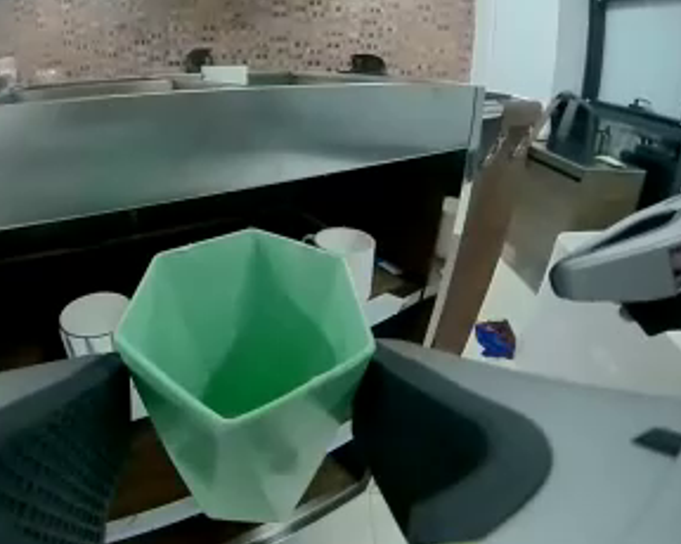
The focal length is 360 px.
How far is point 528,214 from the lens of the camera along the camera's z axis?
209.7 centimetres

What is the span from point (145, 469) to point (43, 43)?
4128mm

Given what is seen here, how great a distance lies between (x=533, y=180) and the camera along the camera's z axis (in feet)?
6.631

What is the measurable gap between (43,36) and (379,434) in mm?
4373

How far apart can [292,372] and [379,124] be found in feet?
0.869

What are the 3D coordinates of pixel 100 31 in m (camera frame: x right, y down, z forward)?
(-2.300, -2.332, 2.433)

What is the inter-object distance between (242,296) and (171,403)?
4.9 centimetres

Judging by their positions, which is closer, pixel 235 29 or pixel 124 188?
pixel 124 188

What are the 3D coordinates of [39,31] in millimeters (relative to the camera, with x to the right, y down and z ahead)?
(-3012, -2372, 2210)

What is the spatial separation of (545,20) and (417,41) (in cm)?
130.5

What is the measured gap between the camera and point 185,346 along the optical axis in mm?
106

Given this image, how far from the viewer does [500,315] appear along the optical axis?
72.78 inches

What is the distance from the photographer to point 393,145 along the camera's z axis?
1.136 feet

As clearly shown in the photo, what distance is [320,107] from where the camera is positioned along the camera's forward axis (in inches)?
10.43

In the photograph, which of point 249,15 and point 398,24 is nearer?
point 249,15

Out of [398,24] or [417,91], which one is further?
[398,24]

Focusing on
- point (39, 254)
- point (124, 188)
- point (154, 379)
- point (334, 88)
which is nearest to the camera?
point (154, 379)

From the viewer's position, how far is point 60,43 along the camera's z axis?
235.3 cm

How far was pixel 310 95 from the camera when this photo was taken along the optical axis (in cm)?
25.4

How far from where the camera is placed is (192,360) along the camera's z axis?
0.110 meters

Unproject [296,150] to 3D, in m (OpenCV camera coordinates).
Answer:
(-0.032, -0.095, 0.270)

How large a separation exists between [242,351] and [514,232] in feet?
7.911

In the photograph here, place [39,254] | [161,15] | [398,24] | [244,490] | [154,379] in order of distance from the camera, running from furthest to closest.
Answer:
[398,24]
[161,15]
[39,254]
[244,490]
[154,379]
